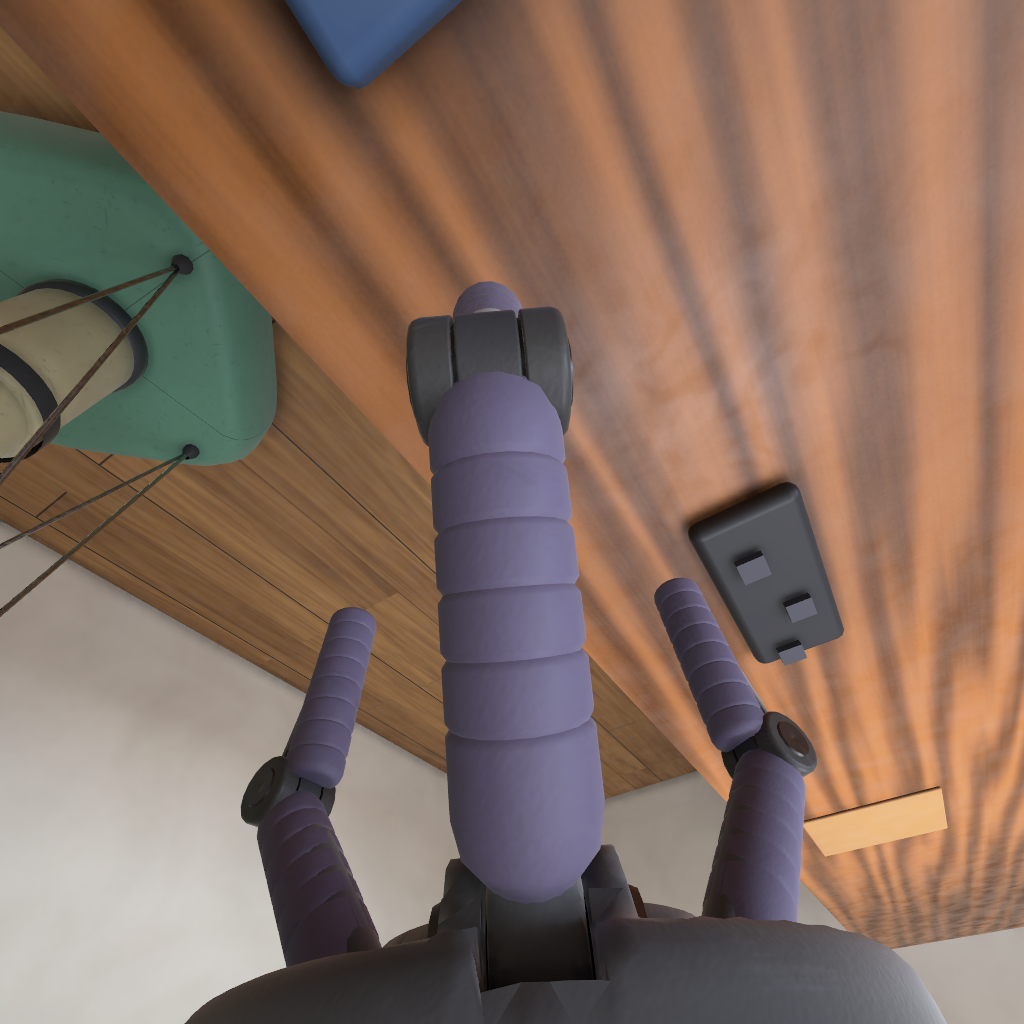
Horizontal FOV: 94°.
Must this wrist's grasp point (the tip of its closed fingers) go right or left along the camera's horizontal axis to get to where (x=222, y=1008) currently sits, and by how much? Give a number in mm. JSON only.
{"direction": "left", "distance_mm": 23}

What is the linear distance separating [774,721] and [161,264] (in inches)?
37.50

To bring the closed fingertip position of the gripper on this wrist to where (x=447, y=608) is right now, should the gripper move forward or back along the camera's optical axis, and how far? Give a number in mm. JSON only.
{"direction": "back", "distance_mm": 90}

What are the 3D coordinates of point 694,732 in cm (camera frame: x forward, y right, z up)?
(55.7, 21.2, -25.6)

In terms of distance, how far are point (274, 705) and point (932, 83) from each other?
195.7 centimetres

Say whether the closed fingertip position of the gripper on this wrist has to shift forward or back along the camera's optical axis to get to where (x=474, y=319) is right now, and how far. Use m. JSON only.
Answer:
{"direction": "back", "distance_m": 0.085}

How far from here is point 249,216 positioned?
0.736 feet

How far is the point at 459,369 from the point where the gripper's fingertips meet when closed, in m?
0.09

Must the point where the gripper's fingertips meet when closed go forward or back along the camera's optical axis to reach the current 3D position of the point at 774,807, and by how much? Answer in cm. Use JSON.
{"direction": "back", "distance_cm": 4.0}

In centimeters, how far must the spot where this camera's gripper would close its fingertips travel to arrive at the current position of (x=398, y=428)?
18.6

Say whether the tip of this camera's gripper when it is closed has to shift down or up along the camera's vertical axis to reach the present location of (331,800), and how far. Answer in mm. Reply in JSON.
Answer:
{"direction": "down", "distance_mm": 63}

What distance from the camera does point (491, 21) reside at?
18.9 cm

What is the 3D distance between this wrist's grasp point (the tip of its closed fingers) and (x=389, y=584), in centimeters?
139.1

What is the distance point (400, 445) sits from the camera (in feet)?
0.99

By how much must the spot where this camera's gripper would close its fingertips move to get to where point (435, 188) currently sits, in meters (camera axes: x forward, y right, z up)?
(0.089, -0.034, 0.155)

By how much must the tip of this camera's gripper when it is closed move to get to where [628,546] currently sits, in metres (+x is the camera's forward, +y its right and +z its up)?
(0.236, 0.091, -0.021)

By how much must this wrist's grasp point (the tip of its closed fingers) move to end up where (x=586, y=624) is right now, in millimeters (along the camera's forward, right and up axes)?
(291, 67, -94)

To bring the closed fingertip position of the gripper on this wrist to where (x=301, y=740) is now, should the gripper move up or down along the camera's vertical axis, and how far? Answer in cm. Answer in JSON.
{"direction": "down", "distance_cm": 4.8}

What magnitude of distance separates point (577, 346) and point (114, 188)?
2.617ft

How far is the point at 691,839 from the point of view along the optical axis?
86.94 inches
